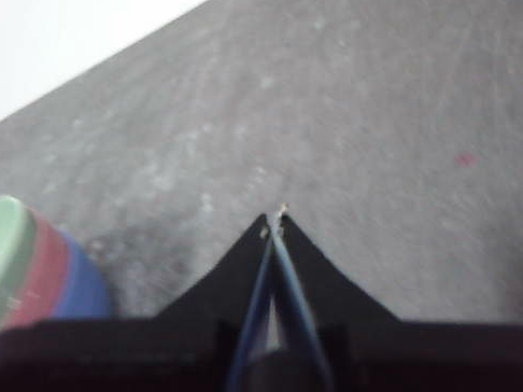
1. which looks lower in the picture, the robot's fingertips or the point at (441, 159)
the robot's fingertips
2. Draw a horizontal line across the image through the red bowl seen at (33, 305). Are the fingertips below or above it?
above
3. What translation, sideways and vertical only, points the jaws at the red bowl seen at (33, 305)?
13.4 centimeters to the left, 11.8 centimeters down
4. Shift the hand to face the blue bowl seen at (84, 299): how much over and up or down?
11.8 centimeters to the left, 13.7 centimeters down
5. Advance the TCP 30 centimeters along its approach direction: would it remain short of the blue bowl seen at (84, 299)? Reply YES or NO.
NO
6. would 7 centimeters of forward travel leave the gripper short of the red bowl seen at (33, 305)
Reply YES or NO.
YES
